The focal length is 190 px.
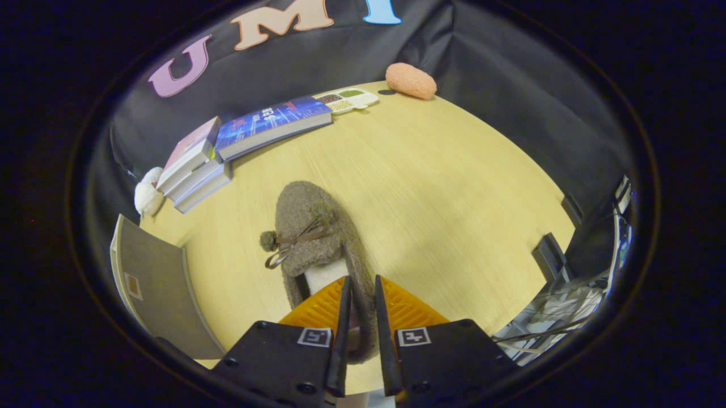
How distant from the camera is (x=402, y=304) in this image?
0.339 ft

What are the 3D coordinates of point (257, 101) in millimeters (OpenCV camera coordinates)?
(-455, -513, 523)

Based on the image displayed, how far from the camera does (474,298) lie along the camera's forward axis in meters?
0.20

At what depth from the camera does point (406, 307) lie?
0.324 feet

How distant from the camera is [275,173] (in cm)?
32.1

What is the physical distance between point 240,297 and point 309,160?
0.998 feet

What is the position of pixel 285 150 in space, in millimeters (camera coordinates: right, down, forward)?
(-180, -151, 354)

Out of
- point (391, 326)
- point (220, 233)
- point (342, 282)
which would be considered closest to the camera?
point (391, 326)

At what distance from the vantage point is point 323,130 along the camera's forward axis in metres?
0.39

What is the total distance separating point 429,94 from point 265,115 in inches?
18.96

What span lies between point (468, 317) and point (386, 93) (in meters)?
0.70

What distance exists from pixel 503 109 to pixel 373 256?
631 millimetres

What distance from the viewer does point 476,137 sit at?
1.177ft

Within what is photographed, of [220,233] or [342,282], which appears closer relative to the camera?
[342,282]

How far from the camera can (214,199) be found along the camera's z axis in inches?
11.81

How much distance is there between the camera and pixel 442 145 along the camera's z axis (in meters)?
0.34

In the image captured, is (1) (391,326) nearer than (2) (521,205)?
Yes

